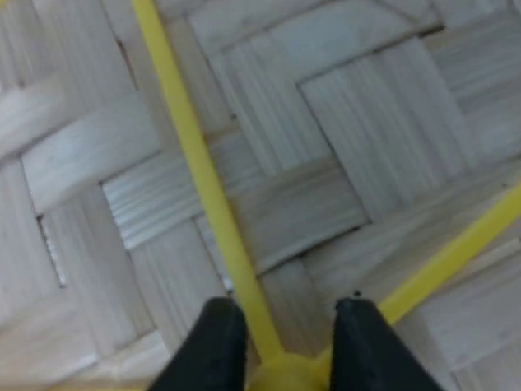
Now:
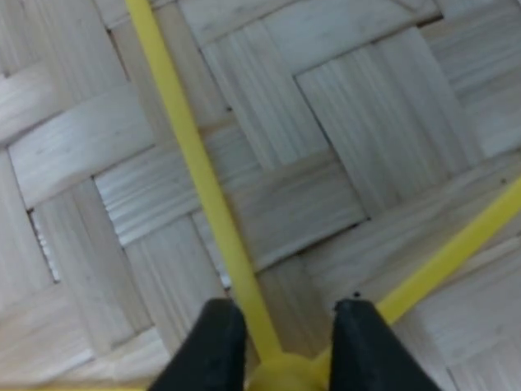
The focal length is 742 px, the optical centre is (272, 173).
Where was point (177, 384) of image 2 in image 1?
on the gripper
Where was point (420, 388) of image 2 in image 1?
on the gripper
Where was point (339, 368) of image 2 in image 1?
on the gripper
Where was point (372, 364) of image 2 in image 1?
on the gripper
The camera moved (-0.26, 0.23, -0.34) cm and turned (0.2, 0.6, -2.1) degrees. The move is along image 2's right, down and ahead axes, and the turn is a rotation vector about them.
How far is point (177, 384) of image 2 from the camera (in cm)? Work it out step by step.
Match in image 1: it moves with the camera, so can't triangulate
Estimated depth ≈ 8.9 cm
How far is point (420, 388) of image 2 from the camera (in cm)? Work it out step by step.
Match in image 1: it moves with the camera, so can't triangulate
Estimated depth ≈ 8.9 cm
